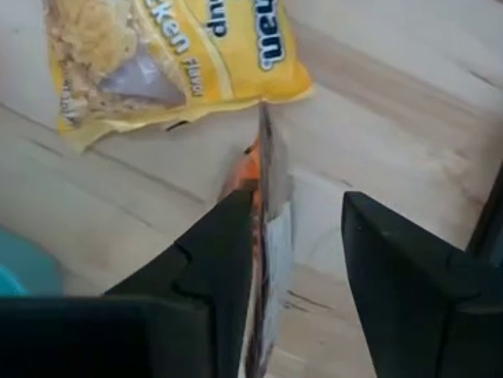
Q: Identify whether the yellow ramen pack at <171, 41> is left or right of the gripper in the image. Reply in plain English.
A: Aligning the TCP with the yellow ramen pack at <171, 41> requires a shift to the left.
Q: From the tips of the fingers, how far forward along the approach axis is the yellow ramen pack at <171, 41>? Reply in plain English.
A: Projected onto the approach axis, the distance from the fingertips to the yellow ramen pack at <171, 41> comes to 9.0 cm.
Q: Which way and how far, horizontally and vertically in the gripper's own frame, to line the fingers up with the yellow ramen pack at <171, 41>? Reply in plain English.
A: To center the yellow ramen pack at <171, 41> on the tool axis, the gripper moves 4.7 cm to the left and 2.6 cm up.
